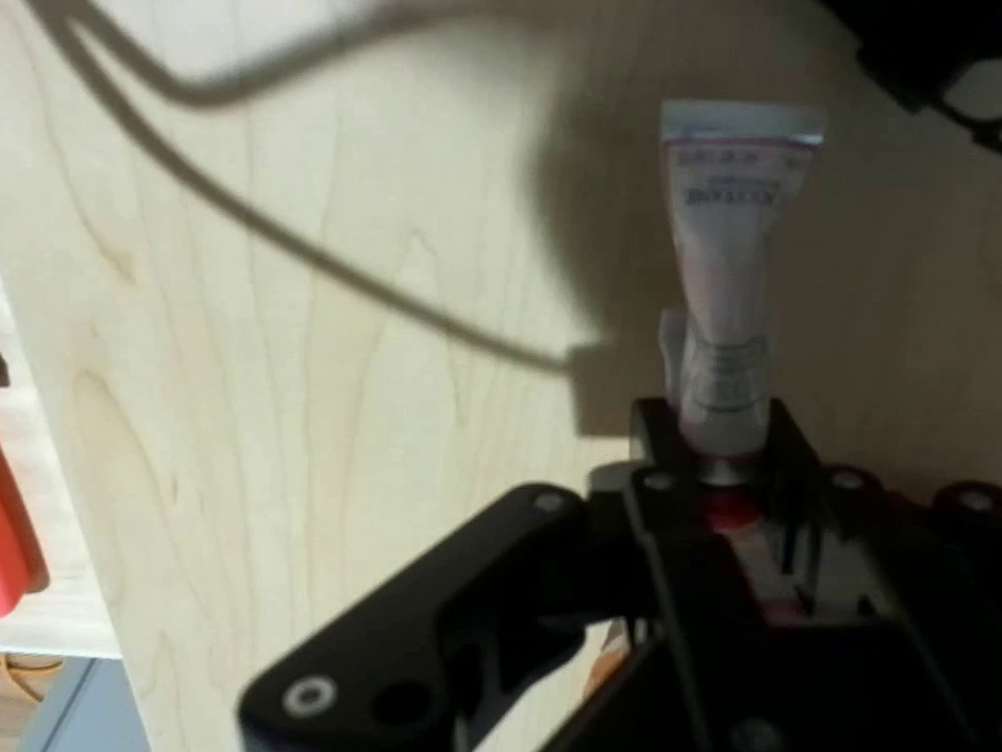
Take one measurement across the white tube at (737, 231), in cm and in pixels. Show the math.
Physical size ≈ 6.6 cm
Opposite edges: (728, 463), (743, 104)
Size in the image = √((743 - 728)² + (463 - 104)²) = 359 px
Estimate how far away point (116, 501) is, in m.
0.208
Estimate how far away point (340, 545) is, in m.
0.222
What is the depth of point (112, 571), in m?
0.223
